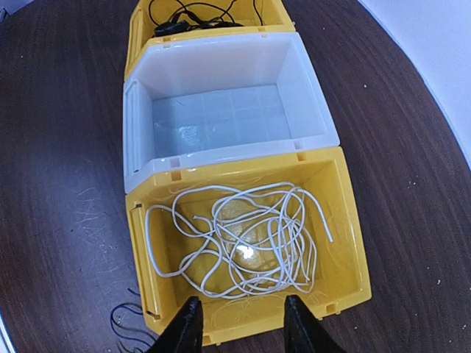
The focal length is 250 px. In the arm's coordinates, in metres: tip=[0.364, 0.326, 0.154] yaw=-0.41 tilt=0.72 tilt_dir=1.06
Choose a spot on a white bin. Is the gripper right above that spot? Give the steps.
White bin: at (218, 99)
Going straight down, the gripper lands at: (230, 277)
Error right in the image ≈ -0.013 m
Error up in the image ≈ 0.185 m
Image right, in the arm's axes = (cos(yaw), sin(yaw)) = (cos(-0.41), sin(-0.41)) = (0.917, -0.399)
Image up, in the arm's axes = (-sin(yaw), cos(yaw)) = (0.399, 0.917)
Move = error right × image right + error up × image up = -0.013 × (0.917, -0.399) + 0.185 × (0.399, 0.917) = (0.062, 0.175) m
Goal = tip + move = (0.364, 0.326) + (0.062, 0.175) = (0.426, 0.501) m
Distance to move = √(0.062² + 0.175²) = 0.186 m
Lined up (within 0.02 m)? 0.186 ≥ 0.02, so no
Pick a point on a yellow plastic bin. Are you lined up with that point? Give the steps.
Yellow plastic bin: at (318, 170)
Going straight down, the gripper lands at: (230, 277)
Error right in the image ≈ 0.069 m
Error up in the image ≈ 0.085 m
Image right, in the arm's axes = (cos(yaw), sin(yaw)) = (cos(-0.41), sin(-0.41)) = (0.917, -0.399)
Image up, in the arm's axes = (-sin(yaw), cos(yaw)) = (0.399, 0.917)
Move = error right × image right + error up × image up = 0.069 × (0.917, -0.399) + 0.085 × (0.399, 0.917) = (0.097, 0.050) m
Goal = tip + move = (0.364, 0.326) + (0.097, 0.050) = (0.461, 0.376) m
Distance to move = √(0.097² + 0.050²) = 0.109 m
Lined up (within 0.02 m)? 0.109 ≥ 0.02, so no
